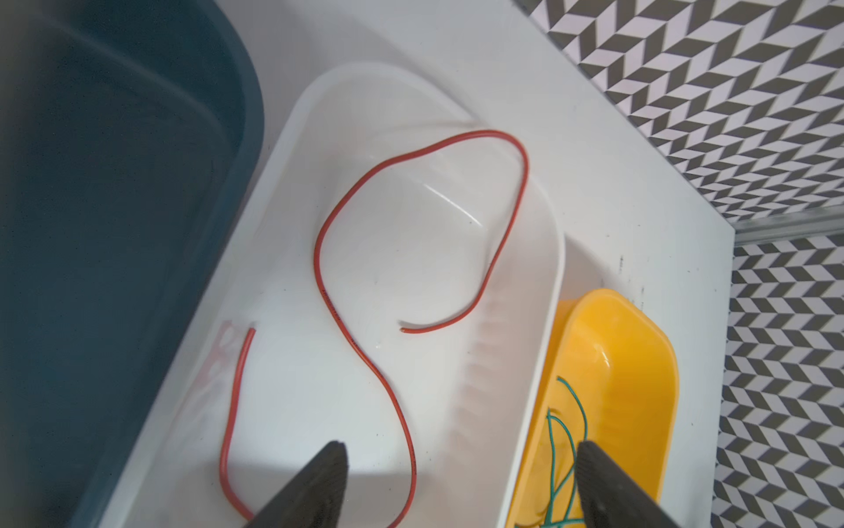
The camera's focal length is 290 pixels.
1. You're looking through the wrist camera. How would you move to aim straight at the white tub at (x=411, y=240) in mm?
left by 23 millimeters, up by 16 millimeters
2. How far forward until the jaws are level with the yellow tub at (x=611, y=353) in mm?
191 millimeters
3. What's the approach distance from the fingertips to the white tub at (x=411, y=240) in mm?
142 millimeters
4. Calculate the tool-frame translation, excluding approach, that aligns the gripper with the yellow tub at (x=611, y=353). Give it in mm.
right by 179 millimeters, down by 120 millimeters
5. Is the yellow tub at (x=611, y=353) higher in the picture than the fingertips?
yes
